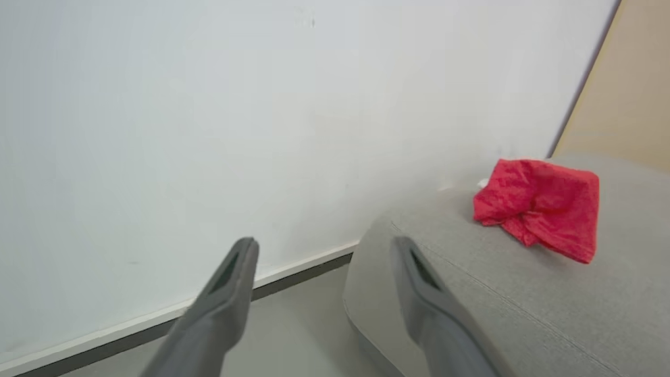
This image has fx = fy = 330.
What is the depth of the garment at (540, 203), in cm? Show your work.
True size ≈ 11.9 cm
Opposite edges: (528, 246), (552, 164)
Size in the image = √((552 - 528)² + (246 - 164)²) = 85 px
Distance from the camera = focal length × true size / size in the image = 330 × 11.9 / 85 = 46.2 cm
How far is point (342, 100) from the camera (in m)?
0.682
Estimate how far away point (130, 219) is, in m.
0.537
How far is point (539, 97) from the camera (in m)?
1.176
